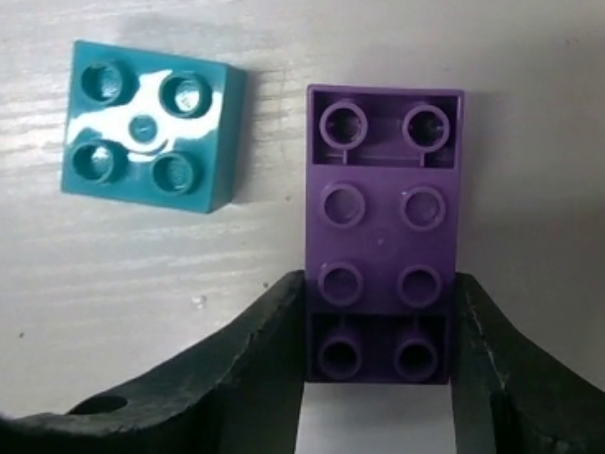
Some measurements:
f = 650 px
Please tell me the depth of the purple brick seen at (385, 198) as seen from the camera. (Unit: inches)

It's 5.2in away.

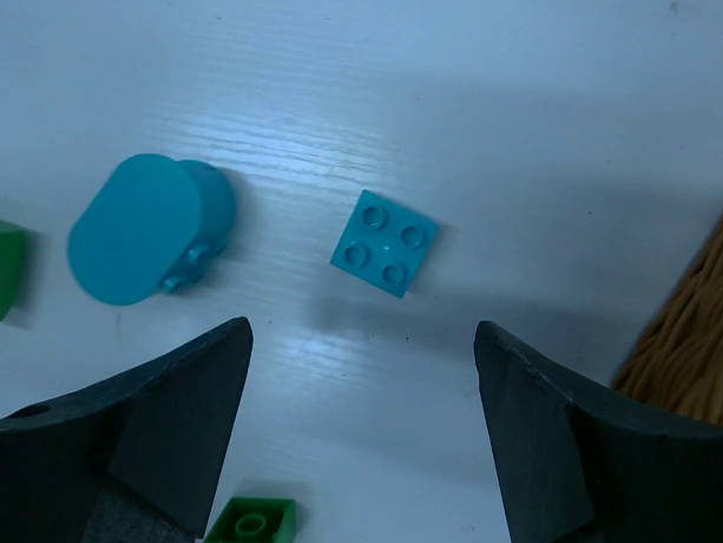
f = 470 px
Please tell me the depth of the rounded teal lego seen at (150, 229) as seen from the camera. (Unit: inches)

It's 6.7in away.

